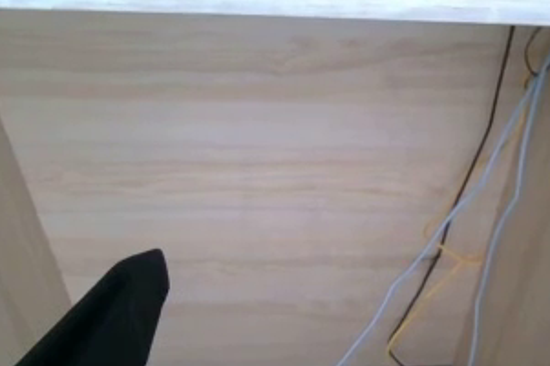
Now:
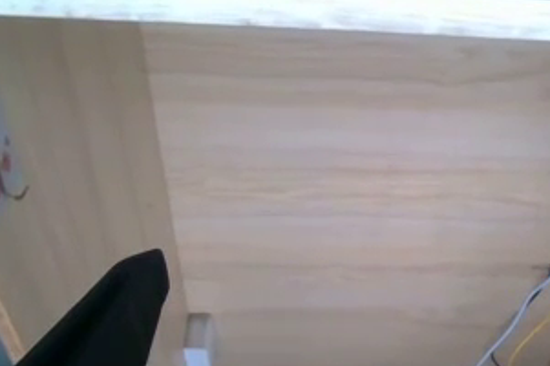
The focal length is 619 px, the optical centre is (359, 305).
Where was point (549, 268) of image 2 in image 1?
[430, 259]
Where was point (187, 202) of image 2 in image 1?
[49, 194]
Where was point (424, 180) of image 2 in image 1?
[282, 171]
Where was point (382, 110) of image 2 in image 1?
[224, 101]
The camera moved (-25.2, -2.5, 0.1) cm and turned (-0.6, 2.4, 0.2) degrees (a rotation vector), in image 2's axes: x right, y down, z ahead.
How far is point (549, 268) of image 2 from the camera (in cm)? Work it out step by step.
In image 1: (430, 259)
Lens distortion: small
Corrected for the turn = (430, 259) rotated by (0.6, -2.4, -0.2) degrees = (404, 252)
Shift in x = 404 - 549 = -145 px
Pixels from centre = 404 - 359 = 45 px
Depth = (focal length * move right - pixels from centre * move ahead) / shift = (619 * (-25.2) - 45 * 0.1) / (-145) = (-15598.8 - 4.5) / (-145) = -15603.3 / (-145) = 107.6 cm
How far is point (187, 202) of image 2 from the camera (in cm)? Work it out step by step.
In image 1: (49, 194)
Lens distortion: small
Corrected for the turn = (49, 194) rotated by (0.6, -2.4, -0.2) degrees = (15, 186)
Shift in x = 15 - 187 = -172 px
Pixels from centre = 15 - 359 = -344 px
Depth = (focal length * move right - pixels from centre * move ahead) / shift = (619 * (-25.2) - (-344) * 0.1) / (-172) = (-15598.8 - (-34.4)) / (-172) = -15564.4 / (-172) = 90.5 cm
